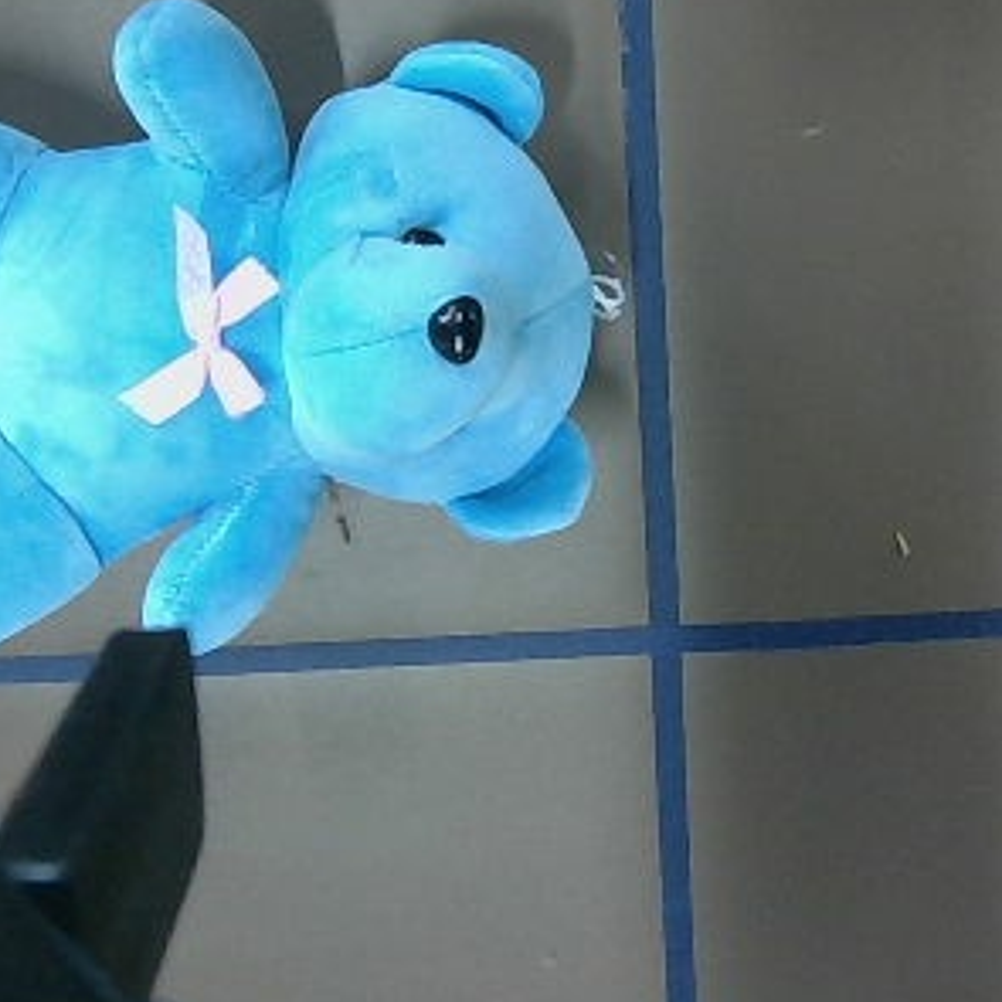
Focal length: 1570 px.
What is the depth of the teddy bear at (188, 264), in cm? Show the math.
Physical size ≈ 15.7 cm
Endpoints: (122, 27), (278, 583)
Apparent size = √((278 - 122)² + (583 - 27)²) = 577 px
Depth = focal length × physical size / apparent size = 1570 × 15.7 / 577 = 42.7 cm
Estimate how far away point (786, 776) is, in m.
0.502
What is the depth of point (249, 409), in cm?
42.5
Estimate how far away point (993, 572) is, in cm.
48.8
